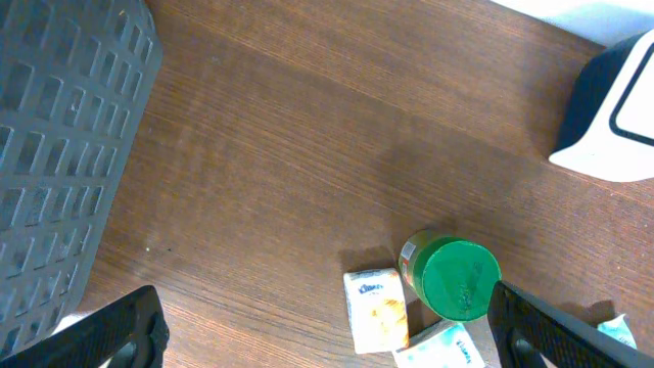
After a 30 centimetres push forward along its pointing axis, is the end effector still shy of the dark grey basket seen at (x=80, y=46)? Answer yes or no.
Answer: no
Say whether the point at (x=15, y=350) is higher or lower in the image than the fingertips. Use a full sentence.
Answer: The point at (x=15, y=350) is lower in the image.
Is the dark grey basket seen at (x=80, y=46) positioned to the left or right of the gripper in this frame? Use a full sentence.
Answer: To grasp the dark grey basket seen at (x=80, y=46), the jaws have to slide left.
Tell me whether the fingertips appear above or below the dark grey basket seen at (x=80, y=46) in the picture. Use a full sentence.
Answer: In the picture, the fingertips are below the dark grey basket seen at (x=80, y=46).
